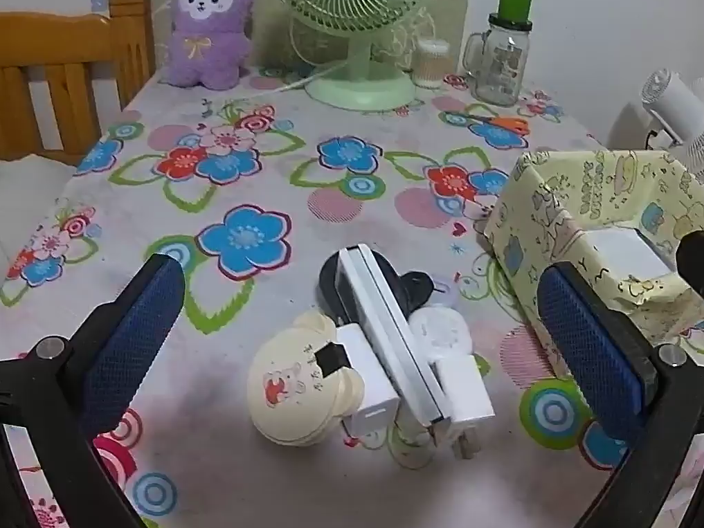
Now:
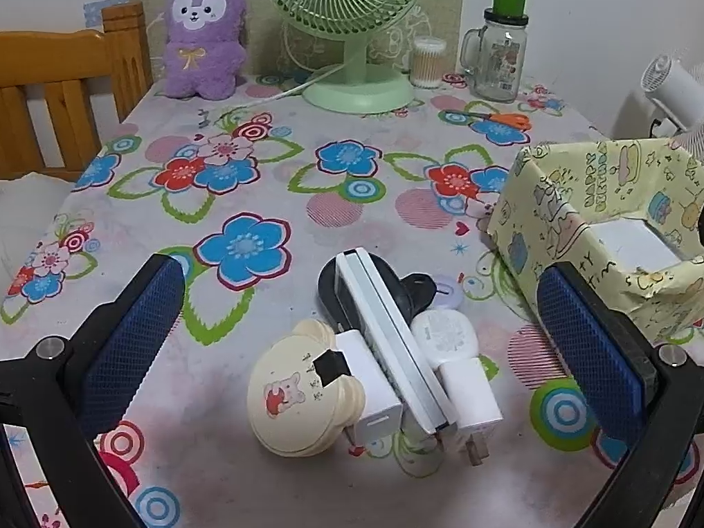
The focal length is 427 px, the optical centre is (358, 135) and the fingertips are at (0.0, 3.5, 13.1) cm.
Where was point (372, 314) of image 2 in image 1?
[372, 309]
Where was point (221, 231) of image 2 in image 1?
[223, 221]
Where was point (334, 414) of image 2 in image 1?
[334, 404]
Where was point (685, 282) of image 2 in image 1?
[674, 292]
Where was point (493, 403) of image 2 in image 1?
[486, 400]
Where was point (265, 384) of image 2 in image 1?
[264, 374]
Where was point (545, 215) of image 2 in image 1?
[542, 220]
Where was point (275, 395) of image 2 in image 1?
[274, 384]
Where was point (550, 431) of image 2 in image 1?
[538, 429]
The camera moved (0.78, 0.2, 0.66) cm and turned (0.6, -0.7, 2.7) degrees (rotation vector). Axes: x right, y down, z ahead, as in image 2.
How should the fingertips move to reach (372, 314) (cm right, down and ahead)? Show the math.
Same point in image 1: (372, 309)
Lens distortion: small
With the camera's turn undone = (372, 309) rotated by (-0.6, 0.7, -2.7) degrees = (386, 313)
Disparity in x = 386 - 372 = 14 px
Pixels from centre = 386 - 358 = 28 px
Depth = (focal length * move right - pixels from centre * move ahead) / disparity = (427 * 0.78 - 28 * 0.66) / 14 = (333.06 - 18.48) / 14 = 314.58 / 14 = 22.5 cm
Right of the camera ~ 0.7 cm
Down from the camera ~ 10.0 cm
From the fingertips = (right, down, depth) - fingertips = (0.7, 10.0, 22.5) - (0.0, 3.5, 13.1) = (0.7, 6.5, 9.4) cm
Would closing now pinch that exact spot? no
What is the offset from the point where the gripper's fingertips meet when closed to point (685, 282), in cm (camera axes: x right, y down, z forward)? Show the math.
Same point in image 1: (674, 292)
Lens distortion: too large to triangulate
Depth ~ 18.5 cm
Right of the camera ~ 19.2 cm
Down from the camera ~ 8.6 cm
From the fingertips = (right, down, depth) - fingertips = (19.2, 8.6, 18.5) - (0.0, 3.5, 13.1) = (19.2, 5.1, 5.4) cm
Would closing now pinch that exact spot? no
